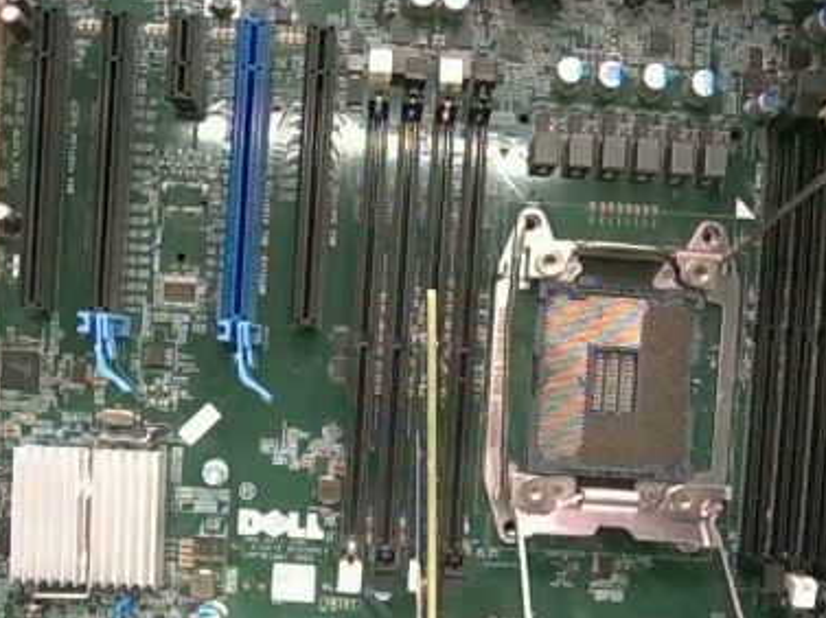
Measured against the motherboard at (x=242, y=437), the silver heatsink at (x=88, y=511) falls to the left in the image.
The way the silver heatsink at (x=88, y=511) must go, vertically in the frame, to land at the socket at (x=612, y=380) is up.
To place the socket at (x=612, y=380) at the motherboard at (x=242, y=437), the robot would have to move it horizontally to the left in the image.
